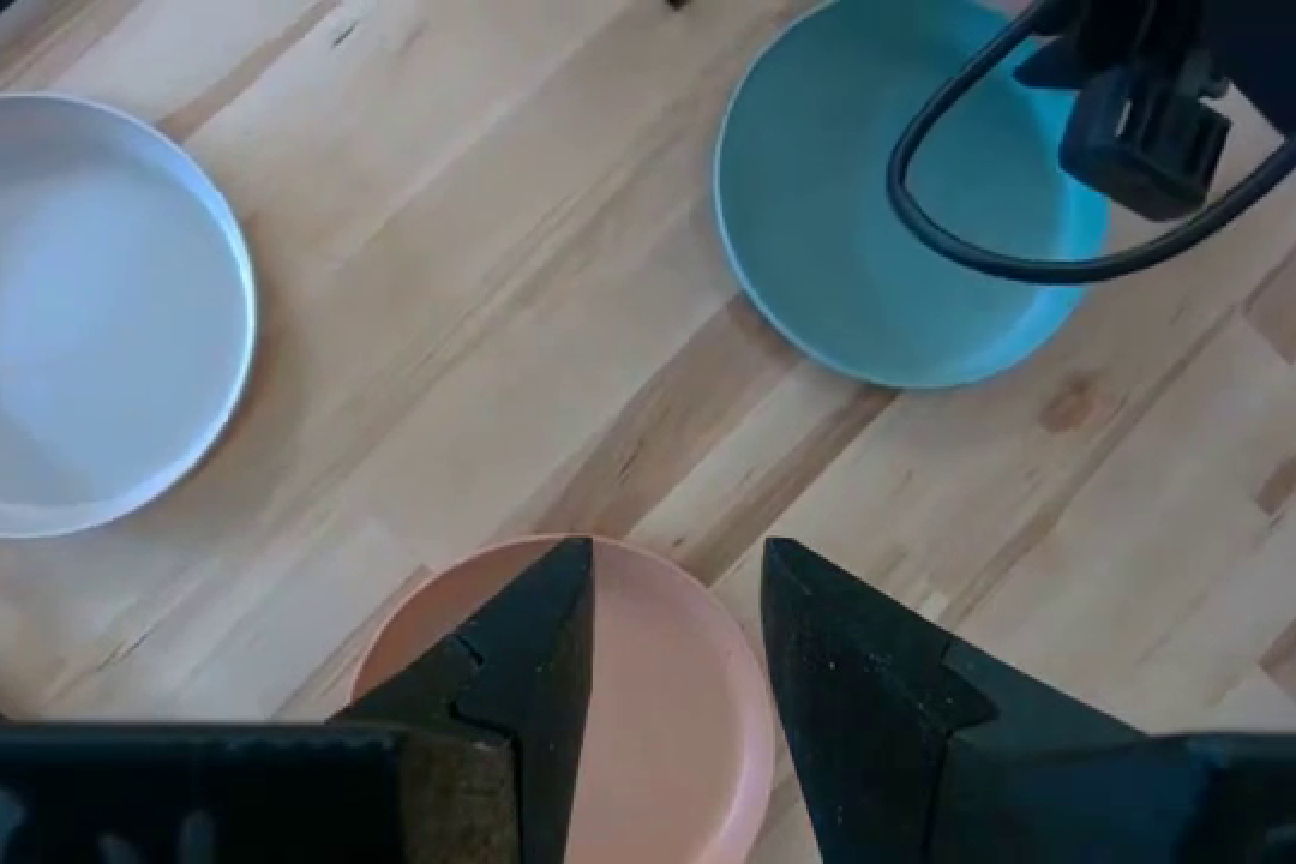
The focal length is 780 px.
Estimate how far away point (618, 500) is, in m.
0.357
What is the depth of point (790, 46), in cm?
35.7
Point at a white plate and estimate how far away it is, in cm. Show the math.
Position in the image: (49, 277)
Edge pixels: (49, 97), (49, 534)
Apparent span = 534 − 97 = 437 px
True span ≈ 18.4 cm
Depth = focal length × true span / apparent span = 780 × 18.4 / 437 = 32.8 cm
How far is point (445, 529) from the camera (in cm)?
35.0
